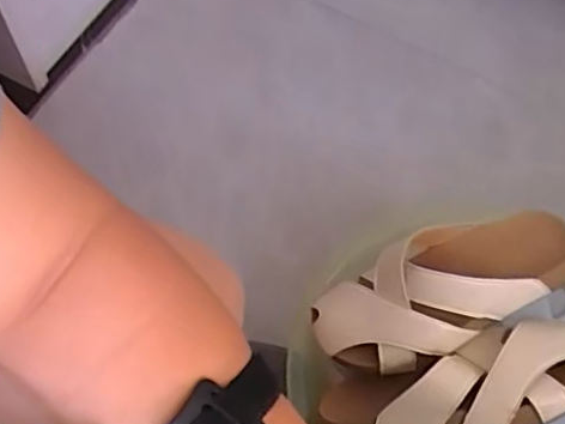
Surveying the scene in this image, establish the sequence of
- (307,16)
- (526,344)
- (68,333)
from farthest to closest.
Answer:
(307,16)
(526,344)
(68,333)

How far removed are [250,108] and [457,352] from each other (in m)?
0.562

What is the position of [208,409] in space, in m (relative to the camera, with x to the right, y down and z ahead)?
(-0.030, 0.081, 0.288)

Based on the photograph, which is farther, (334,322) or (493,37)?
(493,37)

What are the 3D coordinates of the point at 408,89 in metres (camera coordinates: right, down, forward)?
(0.194, -0.188, 1.087)

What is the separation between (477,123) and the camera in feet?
3.417

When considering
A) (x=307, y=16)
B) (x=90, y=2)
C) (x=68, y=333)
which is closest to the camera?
(x=68, y=333)

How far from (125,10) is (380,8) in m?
0.405

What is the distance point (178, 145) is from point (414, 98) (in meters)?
0.370

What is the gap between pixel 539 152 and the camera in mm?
1009

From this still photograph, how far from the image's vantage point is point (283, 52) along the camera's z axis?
44.28 inches

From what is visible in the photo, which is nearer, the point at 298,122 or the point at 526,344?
the point at 526,344

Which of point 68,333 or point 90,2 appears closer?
point 68,333

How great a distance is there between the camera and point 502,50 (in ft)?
3.517

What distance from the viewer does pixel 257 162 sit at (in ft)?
3.469

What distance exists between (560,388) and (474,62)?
1.986ft

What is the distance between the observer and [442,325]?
0.633m

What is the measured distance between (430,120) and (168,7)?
0.449 metres

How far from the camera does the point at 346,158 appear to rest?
101.2 centimetres

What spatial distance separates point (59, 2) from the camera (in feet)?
3.167

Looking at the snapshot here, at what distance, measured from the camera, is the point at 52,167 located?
11.72 inches

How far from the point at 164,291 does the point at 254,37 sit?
0.887 metres

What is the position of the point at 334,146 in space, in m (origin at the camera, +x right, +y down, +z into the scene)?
(0.075, -0.094, 1.021)
